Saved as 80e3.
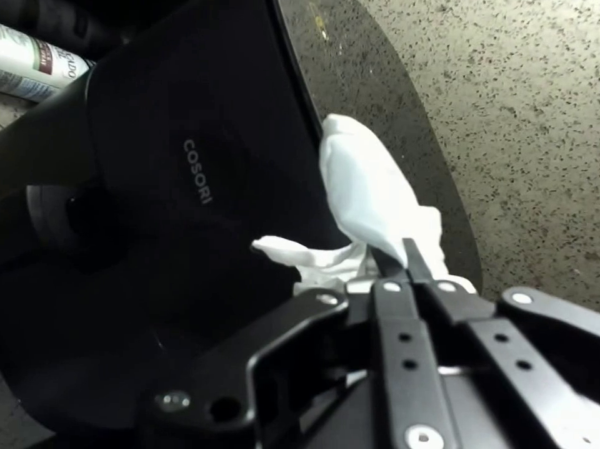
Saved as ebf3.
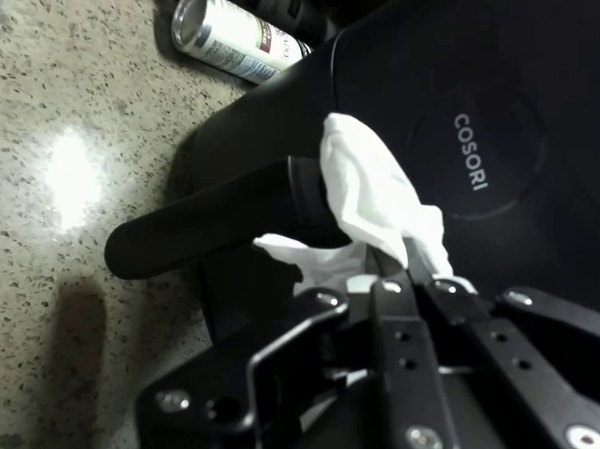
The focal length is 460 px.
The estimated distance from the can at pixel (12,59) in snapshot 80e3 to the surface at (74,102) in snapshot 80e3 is 14.6 cm.
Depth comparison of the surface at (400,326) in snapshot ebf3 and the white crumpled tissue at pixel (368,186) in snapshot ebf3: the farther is the white crumpled tissue at pixel (368,186) in snapshot ebf3.
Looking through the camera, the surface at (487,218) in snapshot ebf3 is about 19.4 cm away.
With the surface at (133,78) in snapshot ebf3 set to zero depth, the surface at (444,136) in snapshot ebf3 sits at -14.1 cm.
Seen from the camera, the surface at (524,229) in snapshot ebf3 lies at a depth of 18.6 cm.
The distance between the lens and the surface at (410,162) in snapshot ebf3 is 21.7 cm.
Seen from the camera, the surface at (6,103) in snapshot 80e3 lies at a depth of 40.8 cm.
